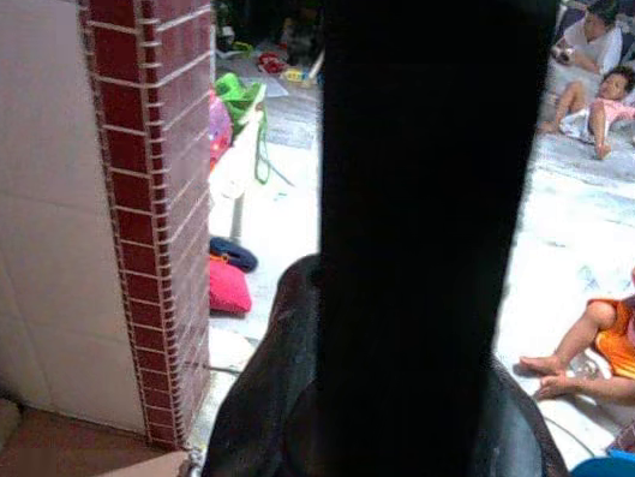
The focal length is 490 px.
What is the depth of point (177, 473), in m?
0.855
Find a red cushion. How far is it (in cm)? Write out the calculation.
Location: (227, 292)
Edge pixels: (230, 266), (230, 312)
Size in pixels = 312 - 266 = 46 px
Actual size: about 11.2 cm
Depth = focal length * actual size / size in pixels = 490 * 11.2 / 46 = 119.3 cm
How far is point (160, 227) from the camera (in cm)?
57.2
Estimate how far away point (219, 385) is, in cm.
100.4
